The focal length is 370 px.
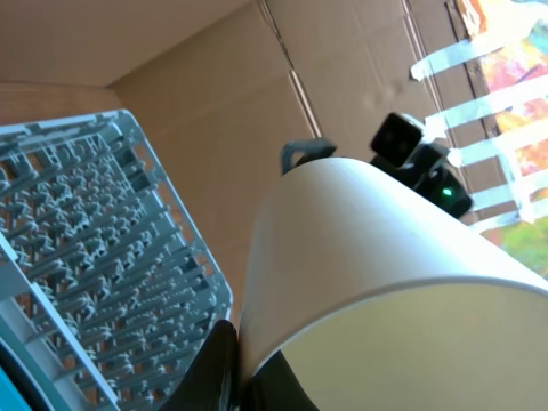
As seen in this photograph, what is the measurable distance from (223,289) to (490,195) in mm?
779

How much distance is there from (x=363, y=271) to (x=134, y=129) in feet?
2.585

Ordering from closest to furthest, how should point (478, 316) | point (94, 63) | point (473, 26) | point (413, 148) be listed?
point (478, 316) < point (413, 148) < point (94, 63) < point (473, 26)

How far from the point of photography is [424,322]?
11.3 cm

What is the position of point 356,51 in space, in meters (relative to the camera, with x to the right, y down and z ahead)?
(0.206, -0.387, 0.955)

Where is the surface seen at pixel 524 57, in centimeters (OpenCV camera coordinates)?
(60.8, -36.0, 95.5)

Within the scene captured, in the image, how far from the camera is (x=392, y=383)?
113 mm

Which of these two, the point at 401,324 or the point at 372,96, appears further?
the point at 372,96

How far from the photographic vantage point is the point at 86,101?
2.655ft

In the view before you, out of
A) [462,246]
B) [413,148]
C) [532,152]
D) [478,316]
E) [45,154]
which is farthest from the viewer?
[532,152]

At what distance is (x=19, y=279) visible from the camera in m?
0.344

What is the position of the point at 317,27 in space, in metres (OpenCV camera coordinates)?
(0.108, -0.445, 0.941)

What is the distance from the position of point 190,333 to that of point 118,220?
0.845 feet

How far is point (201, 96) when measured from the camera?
0.995 metres

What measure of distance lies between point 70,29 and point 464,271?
0.646m

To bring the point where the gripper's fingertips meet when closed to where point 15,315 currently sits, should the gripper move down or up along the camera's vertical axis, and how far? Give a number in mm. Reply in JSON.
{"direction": "down", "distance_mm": 80}

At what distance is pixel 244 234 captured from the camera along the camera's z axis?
1.084m

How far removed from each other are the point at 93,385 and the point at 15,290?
134mm

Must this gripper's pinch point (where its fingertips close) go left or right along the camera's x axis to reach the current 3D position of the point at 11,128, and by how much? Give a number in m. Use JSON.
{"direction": "left", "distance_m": 0.302}

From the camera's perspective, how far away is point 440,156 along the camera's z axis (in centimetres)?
37.5

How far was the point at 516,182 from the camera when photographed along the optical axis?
1074 mm

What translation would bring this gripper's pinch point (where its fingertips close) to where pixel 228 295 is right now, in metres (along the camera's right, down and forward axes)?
(-0.098, 0.176, 0.770)

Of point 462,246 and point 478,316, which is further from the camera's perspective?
point 478,316

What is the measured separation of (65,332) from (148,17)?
0.563 meters

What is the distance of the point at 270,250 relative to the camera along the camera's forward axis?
9.0 centimetres

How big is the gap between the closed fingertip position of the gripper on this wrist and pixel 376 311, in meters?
0.049
